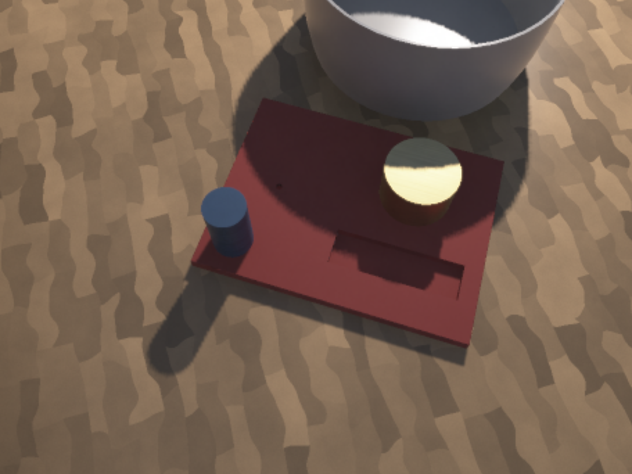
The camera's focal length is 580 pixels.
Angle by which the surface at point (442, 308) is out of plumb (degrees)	90
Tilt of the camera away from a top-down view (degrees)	24
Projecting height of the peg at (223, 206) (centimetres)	5
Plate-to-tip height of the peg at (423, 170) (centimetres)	4
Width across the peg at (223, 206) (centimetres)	3
